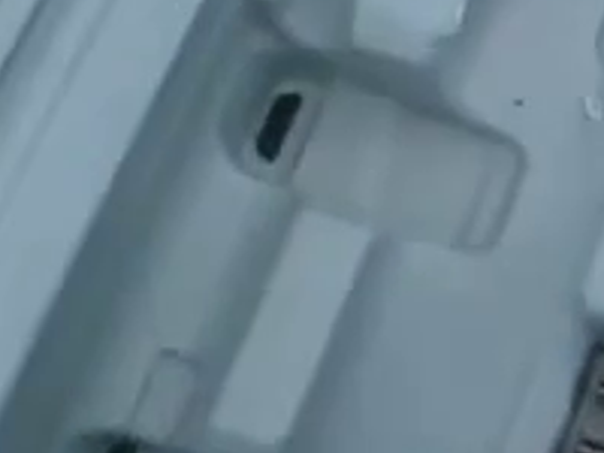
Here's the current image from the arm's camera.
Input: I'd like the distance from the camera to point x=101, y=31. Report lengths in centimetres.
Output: 12.7 centimetres, roughly.
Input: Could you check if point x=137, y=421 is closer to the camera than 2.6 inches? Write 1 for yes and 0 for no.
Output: 0
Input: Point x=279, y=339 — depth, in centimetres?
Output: Roughly 11.9 centimetres.
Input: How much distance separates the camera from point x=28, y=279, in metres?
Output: Around 0.117 metres.
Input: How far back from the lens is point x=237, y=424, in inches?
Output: Somewhere near 4.6 inches.
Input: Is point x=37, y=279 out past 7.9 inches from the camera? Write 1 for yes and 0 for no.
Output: 0
